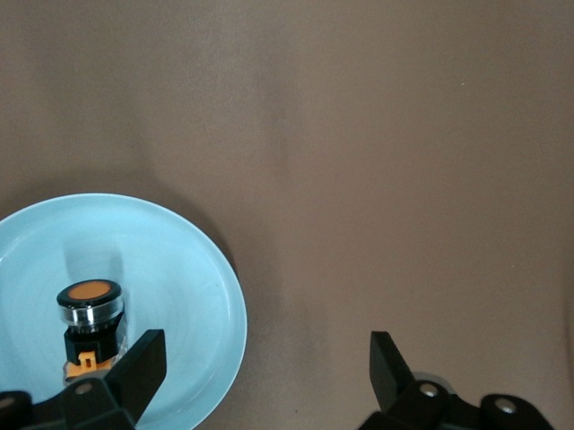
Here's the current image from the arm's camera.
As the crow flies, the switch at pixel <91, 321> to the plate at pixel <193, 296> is 6.6 cm.
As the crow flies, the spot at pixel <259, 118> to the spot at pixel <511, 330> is 29.1 cm.
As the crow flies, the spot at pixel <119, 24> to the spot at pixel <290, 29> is 11.0 cm.
